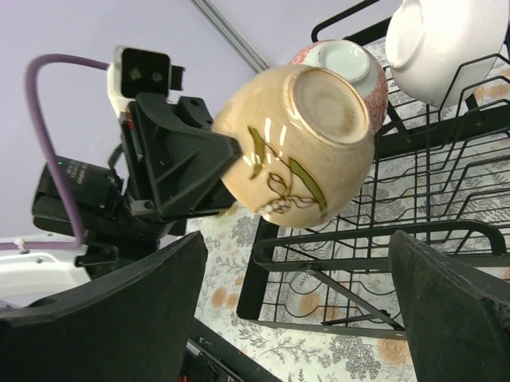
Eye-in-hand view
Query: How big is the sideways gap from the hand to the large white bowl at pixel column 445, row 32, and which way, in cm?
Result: Right 10.8 cm.
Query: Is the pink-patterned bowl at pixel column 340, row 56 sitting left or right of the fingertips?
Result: Right.
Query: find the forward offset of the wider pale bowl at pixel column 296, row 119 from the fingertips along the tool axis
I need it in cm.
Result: 7.8 cm.
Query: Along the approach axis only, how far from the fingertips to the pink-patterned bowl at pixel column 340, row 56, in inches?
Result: 8.4 in.
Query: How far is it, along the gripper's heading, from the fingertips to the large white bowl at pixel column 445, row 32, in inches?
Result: 6.6 in.
